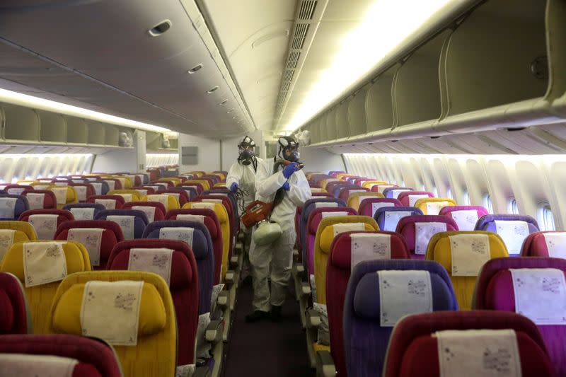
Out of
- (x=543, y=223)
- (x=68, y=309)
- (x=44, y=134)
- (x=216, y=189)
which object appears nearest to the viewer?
(x=68, y=309)

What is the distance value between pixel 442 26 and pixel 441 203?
10.6ft

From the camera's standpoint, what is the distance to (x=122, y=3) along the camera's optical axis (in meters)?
2.66

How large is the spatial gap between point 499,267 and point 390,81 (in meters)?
4.68

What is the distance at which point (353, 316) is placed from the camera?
2.43 meters

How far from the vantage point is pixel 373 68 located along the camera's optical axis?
5777 millimetres

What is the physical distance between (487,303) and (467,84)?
2083mm

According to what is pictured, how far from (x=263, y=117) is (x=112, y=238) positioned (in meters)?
15.5

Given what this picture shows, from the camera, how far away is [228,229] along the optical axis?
6.14 m

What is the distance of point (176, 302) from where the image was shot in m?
3.08

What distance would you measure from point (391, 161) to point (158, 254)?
10.9 m

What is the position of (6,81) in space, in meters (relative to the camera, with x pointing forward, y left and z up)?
(5.56, 3.09, 1.19)

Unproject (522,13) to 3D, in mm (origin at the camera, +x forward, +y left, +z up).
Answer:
(3248, -1563, 1145)

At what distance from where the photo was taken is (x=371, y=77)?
20.2 feet

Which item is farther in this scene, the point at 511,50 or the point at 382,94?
the point at 382,94

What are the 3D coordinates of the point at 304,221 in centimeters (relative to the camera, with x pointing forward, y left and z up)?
(554, -24, -37)

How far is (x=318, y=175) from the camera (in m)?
14.9

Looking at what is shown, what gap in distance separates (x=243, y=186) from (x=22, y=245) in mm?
6266

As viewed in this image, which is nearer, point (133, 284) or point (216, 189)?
point (133, 284)

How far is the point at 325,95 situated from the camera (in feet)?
40.9

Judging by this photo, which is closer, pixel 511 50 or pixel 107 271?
pixel 107 271

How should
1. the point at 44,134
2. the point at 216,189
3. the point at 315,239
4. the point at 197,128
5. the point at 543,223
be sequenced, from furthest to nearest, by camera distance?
the point at 197,128 > the point at 44,134 > the point at 216,189 > the point at 543,223 > the point at 315,239

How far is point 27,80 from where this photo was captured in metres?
5.29
